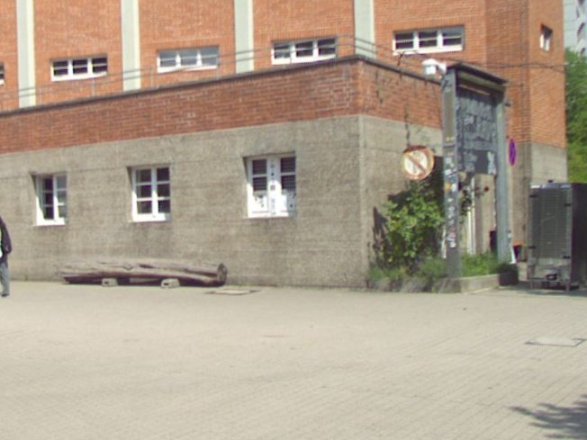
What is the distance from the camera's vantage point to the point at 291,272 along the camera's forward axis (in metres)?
17.4

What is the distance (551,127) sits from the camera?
26.6 metres

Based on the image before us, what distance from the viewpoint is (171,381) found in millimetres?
8326

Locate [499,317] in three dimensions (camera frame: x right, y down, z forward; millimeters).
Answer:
(2608, 1249, 12608)

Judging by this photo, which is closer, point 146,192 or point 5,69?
point 146,192

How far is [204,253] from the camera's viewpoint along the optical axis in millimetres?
18337

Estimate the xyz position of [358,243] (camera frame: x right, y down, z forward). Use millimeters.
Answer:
(1102, 416, 16828)

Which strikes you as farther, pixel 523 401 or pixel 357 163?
pixel 357 163

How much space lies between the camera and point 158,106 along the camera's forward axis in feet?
62.0

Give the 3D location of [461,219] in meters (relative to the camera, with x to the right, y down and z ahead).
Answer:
(2.79, -0.01, 16.44)

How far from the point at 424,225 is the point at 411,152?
1286 millimetres

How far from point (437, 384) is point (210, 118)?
11058 mm

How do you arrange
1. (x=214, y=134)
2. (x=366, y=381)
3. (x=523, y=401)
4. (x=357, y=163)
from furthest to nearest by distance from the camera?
(x=214, y=134) → (x=357, y=163) → (x=366, y=381) → (x=523, y=401)

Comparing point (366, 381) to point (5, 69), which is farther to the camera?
point (5, 69)

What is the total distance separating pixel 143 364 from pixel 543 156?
18.4 metres

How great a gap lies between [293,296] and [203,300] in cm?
161

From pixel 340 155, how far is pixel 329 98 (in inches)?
41.0

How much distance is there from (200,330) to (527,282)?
9250 mm

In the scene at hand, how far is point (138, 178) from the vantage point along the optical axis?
65.1 ft

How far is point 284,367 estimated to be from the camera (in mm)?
9036

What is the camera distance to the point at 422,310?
13.9m

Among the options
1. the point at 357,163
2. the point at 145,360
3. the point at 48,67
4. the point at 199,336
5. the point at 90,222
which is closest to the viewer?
the point at 145,360

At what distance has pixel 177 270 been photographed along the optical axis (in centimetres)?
1809
